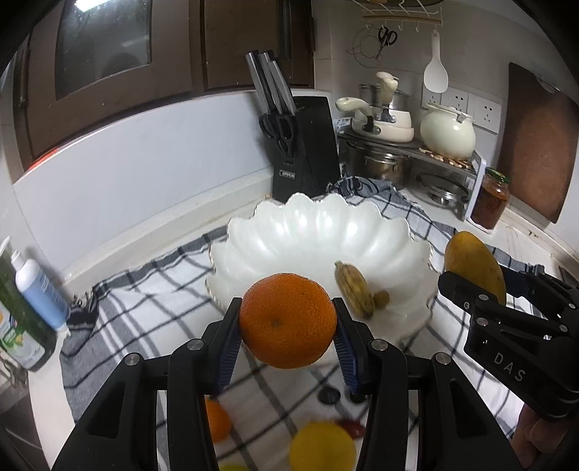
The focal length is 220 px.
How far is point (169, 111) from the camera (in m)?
0.290
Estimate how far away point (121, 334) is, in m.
0.233
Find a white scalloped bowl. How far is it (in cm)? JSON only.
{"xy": [300, 236], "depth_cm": 36.1}
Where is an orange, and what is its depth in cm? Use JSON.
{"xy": [288, 321], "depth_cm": 8.8}
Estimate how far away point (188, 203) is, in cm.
40.3
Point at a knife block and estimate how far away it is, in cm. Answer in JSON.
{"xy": [314, 167], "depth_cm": 44.1}
